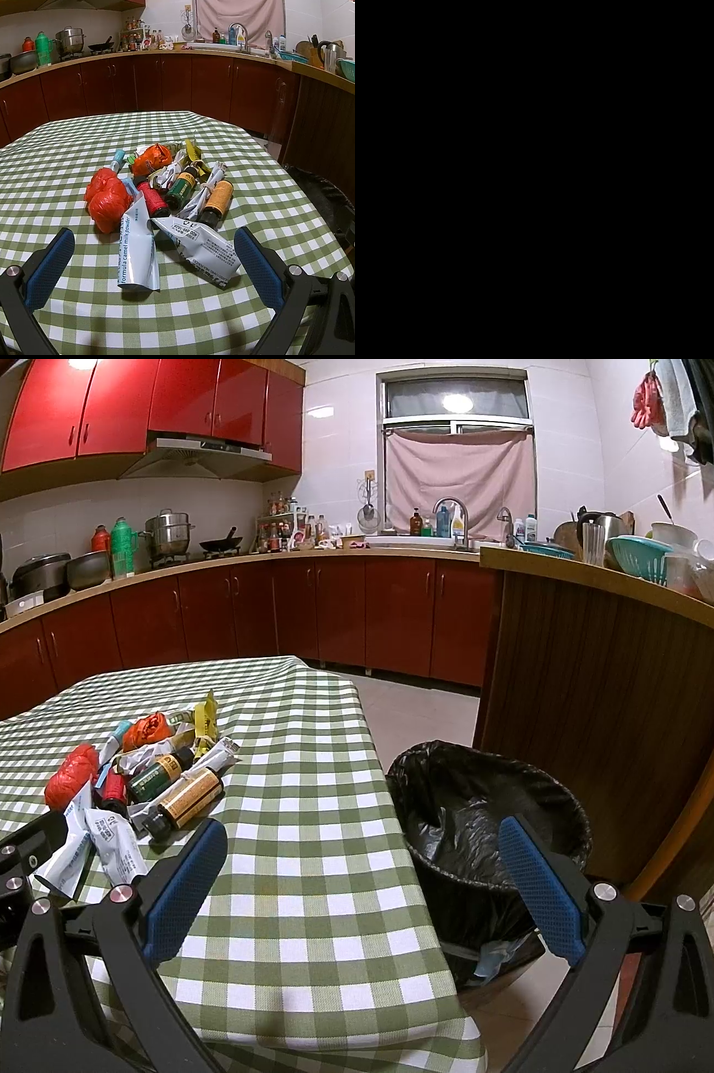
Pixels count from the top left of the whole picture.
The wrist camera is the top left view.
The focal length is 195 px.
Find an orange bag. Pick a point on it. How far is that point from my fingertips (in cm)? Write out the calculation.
Where the fingertips would meet: at (154, 227), depth ≈ 13.1 cm
Orange bag: at (151, 159), depth ≈ 26.3 cm
Ahead = object depth − fingertip depth = 26.3 − 13.1 = 13.2 cm
Right of the fingertips ≈ -0.5 cm
Down from the fingertips ≈ -5.9 cm
Total distance = √(ahead² + right² + down²) = √(13.2² + (-0.5)² + (-5.9)²) = 14.5 cm
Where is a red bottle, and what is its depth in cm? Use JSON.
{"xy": [151, 196], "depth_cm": 22.2}
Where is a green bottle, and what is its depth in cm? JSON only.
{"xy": [179, 188], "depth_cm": 22.8}
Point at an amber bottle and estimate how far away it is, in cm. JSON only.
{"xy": [216, 199], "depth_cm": 21.0}
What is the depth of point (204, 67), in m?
1.517
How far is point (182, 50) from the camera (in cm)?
151.4
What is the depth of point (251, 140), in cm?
36.4
